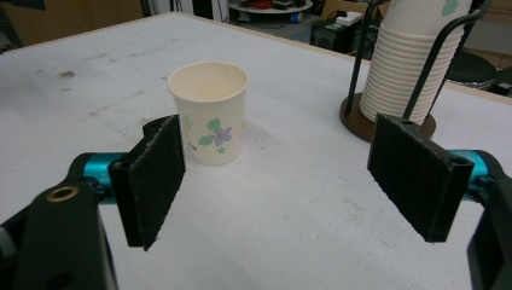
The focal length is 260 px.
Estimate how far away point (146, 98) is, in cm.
35.9
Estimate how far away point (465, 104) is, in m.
0.35
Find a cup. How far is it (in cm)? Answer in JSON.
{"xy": [209, 111], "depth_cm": 21.2}
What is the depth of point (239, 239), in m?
0.20
